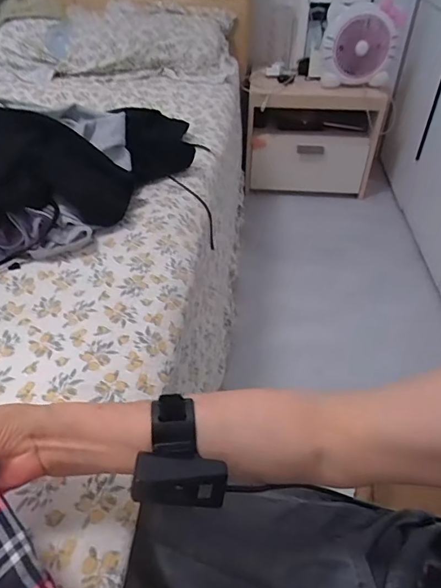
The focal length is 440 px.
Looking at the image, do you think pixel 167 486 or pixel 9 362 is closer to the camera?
pixel 167 486

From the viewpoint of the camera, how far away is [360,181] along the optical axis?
1727 mm

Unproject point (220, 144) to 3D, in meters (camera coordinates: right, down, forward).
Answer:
(-0.001, -0.350, 1.031)

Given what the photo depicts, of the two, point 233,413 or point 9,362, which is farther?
point 9,362

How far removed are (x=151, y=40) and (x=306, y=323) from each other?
3.102ft

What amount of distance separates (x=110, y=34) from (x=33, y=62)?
243 millimetres

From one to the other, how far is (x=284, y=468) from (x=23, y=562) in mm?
199

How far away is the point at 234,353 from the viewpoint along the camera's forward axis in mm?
1242

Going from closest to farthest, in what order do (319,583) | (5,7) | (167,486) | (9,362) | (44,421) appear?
1. (167,486)
2. (44,421)
3. (319,583)
4. (9,362)
5. (5,7)

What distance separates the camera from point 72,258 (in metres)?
0.682

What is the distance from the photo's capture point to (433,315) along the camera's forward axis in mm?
1340

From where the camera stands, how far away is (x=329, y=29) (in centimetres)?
145.5

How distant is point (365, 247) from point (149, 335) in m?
1.305

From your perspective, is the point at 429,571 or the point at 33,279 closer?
the point at 429,571

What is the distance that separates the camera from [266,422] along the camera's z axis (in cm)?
36.1

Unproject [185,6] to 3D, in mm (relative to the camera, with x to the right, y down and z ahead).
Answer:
(-111, -903, 1374)

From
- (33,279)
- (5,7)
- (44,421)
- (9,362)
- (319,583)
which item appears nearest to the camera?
(44,421)

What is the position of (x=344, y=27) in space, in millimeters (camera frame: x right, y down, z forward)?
(402, -865, 1425)

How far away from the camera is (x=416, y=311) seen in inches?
54.33

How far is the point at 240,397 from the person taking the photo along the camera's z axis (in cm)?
38.2

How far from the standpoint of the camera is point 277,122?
1606mm

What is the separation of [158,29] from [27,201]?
89.7 centimetres

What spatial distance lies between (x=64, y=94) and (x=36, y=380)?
3.223ft
